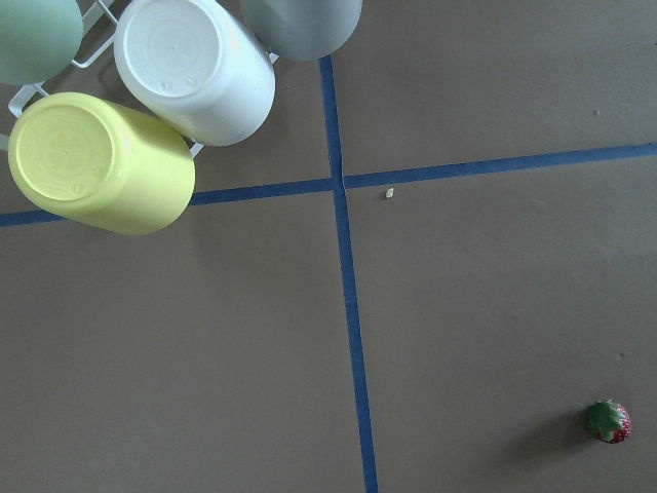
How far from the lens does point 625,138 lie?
1.214 ft

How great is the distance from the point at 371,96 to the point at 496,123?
0.099 meters

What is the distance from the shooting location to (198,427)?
1.232 feet

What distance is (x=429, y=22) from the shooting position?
1.212 ft

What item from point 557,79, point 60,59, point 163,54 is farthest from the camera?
point 557,79

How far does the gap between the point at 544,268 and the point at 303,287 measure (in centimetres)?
18.9

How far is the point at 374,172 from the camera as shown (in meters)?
0.372

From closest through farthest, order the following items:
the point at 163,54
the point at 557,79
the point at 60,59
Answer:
the point at 163,54
the point at 60,59
the point at 557,79

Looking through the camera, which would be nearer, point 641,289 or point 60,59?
point 60,59

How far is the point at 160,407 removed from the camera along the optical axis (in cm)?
37.5

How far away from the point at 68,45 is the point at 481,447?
0.406 metres

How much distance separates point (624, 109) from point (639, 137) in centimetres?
2.4

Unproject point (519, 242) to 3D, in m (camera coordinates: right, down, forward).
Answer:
(0.149, -0.005, 0.372)

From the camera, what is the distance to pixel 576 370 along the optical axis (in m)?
0.374

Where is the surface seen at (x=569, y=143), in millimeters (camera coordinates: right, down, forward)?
(186, -82, 370)

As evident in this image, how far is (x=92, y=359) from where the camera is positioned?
1.230ft

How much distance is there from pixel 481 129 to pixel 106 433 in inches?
14.91

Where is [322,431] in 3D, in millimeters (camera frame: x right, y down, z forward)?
(-5, 143, 375)

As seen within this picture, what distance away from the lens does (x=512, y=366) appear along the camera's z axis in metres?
0.374

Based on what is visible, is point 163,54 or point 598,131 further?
point 598,131

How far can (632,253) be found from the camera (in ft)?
1.219

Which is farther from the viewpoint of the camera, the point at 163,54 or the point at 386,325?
the point at 386,325

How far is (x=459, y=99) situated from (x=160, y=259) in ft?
0.865
